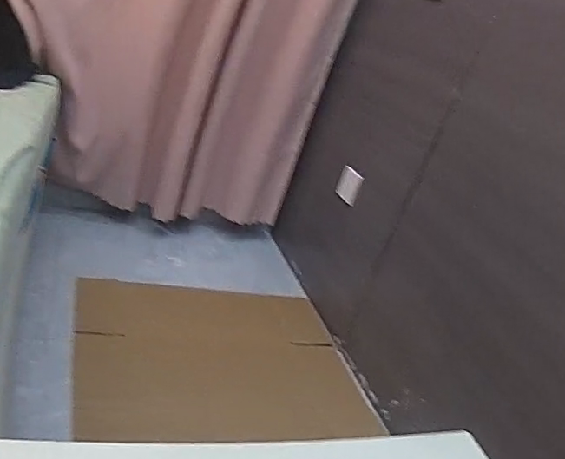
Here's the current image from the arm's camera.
Query: Camera distance of point x=515, y=457?
Result: About 0.786 m.
Query: From the camera's point of view, is point x=430, y=448 or point x=262, y=358 farther away?
Result: Point x=262, y=358.
Query: Could you tell me how far apart point x=463, y=222 and point x=430, y=448 really are?
Result: About 0.681 m.
Query: Find the distance between point x=463, y=222 and the camera.
Result: About 1.042 m.
Query: From the camera, how far is point x=263, y=87?
Result: About 1.621 m.
Query: What's the range from the camera to point x=419, y=177?
Result: About 1.198 m.
Query: Check: point x=118, y=73 nearer than 4 m to camera? Return a boolean.
Result: True
